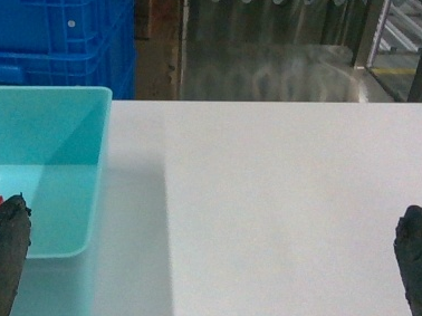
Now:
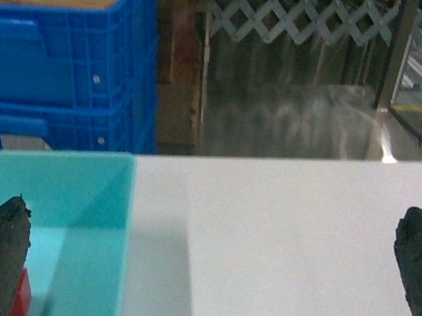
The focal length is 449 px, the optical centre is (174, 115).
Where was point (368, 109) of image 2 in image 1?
[346, 67]
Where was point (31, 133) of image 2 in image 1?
[7, 81]
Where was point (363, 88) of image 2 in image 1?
[341, 48]
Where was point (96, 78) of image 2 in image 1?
[71, 22]
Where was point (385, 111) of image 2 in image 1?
[362, 68]
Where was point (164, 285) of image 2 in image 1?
[141, 215]
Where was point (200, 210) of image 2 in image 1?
[177, 148]
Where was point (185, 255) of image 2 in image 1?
[163, 188]
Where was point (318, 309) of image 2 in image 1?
[292, 233]
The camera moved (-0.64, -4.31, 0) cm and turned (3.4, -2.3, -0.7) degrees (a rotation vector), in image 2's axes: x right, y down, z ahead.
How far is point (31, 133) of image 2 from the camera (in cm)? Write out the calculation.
Same point in image 1: (7, 81)
Lens distortion: small
With the camera's turn undone = (7, 81) rotated by (-3.4, 2.3, 0.7) degrees = (28, 106)
Disparity in y = 106 - 133 = -27 px
Pixels from centre = 106 - 115 = -9 px
Depth = (focal length · move down - pixels from centre · move ahead) / disparity = (449 · (-4.31) - (-9) · 0) / (-27) = (-1935.19 - 0) / (-27) = -1935.19 / (-27) = 71.7 cm
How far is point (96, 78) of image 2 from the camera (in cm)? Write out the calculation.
Same point in image 1: (71, 22)
Lens distortion: small
With the camera's turn undone = (71, 22) rotated by (-3.4, 2.3, 0.7) degrees = (92, 49)
Disparity in y = 49 - 78 = -29 px
Pixels from centre = 49 - 115 = -66 px
Depth = (focal length · move down - pixels from centre · move ahead) / disparity = (449 · (-4.31) - (-66) · 0) / (-29) = (-1935.19 - 0) / (-29) = -1935.19 / (-29) = 66.7 cm
